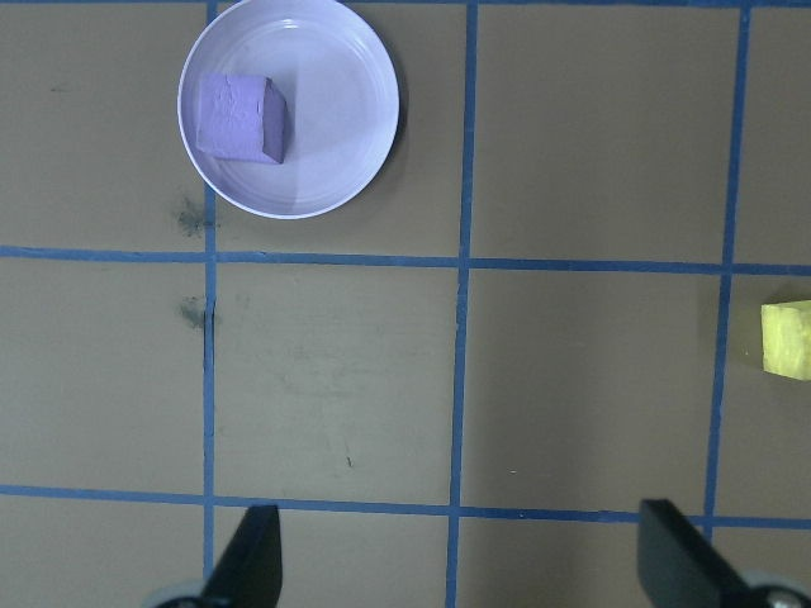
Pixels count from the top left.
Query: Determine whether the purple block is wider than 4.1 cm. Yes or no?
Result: Yes
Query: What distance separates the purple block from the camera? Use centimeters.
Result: 48.5 cm
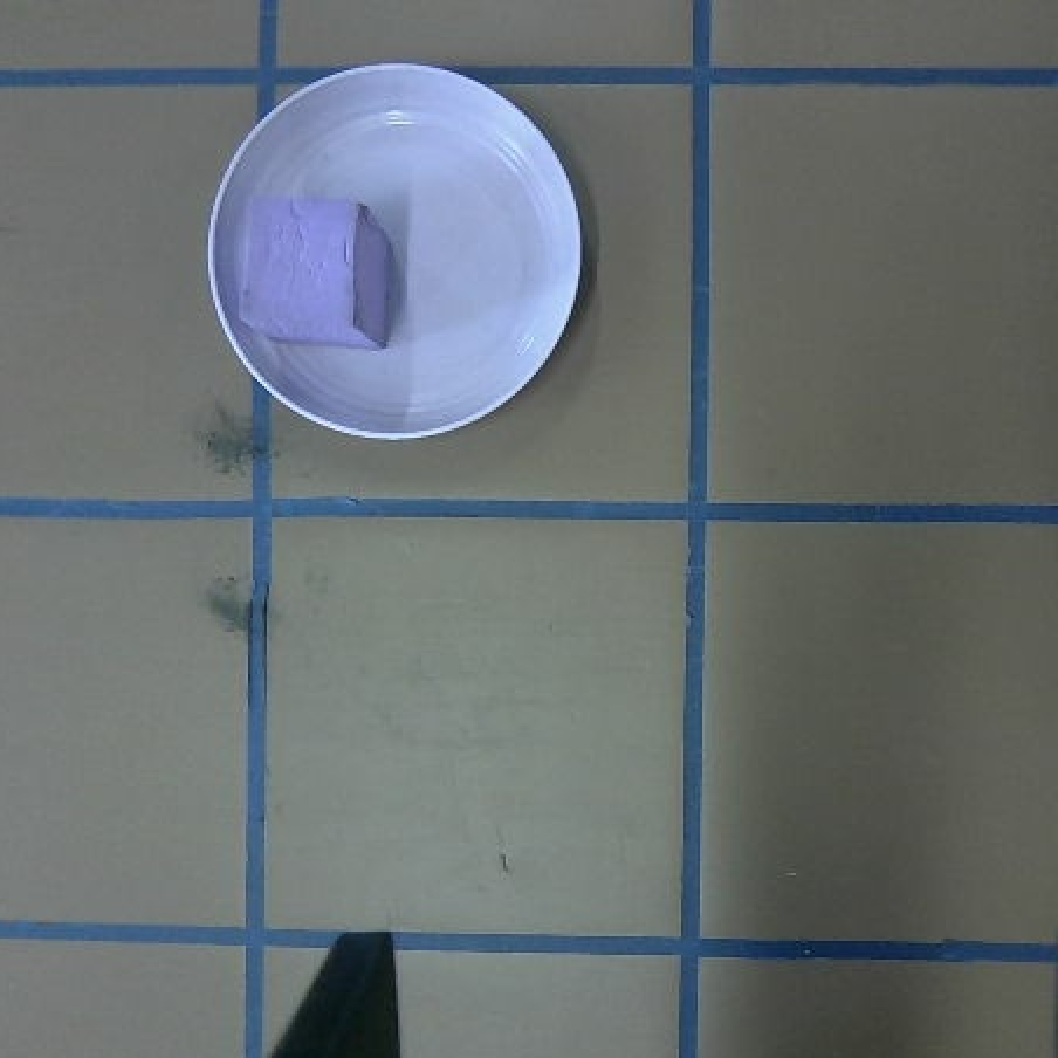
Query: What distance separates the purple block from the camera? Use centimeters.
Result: 53.5 cm
